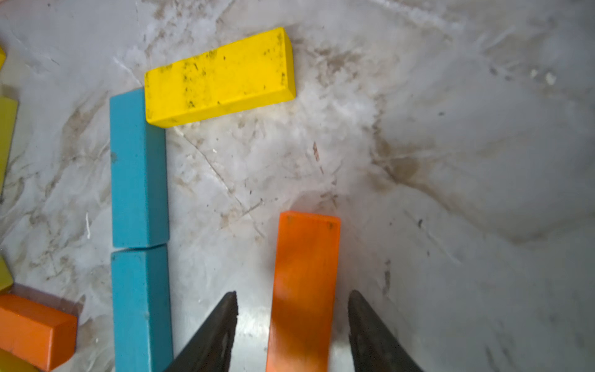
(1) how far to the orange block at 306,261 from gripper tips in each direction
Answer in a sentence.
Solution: Getting the fingertips onto the orange block at 306,261 requires moving 5 mm to the right, 17 mm up and 7 mm forward.
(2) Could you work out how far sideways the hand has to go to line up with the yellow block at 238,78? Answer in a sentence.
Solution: Centering the tool tip on the yellow block at 238,78 calls for a sideways translation of 29 mm to the left.
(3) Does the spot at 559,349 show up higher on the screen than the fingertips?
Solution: No.
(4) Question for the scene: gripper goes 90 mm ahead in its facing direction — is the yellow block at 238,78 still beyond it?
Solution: no
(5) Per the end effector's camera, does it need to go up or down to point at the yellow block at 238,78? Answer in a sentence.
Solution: In the camera picture, the vertical way to aim at the yellow block at 238,78 is up.
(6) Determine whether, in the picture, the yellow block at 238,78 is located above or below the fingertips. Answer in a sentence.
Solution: The yellow block at 238,78 appears above the fingertips in the picture.
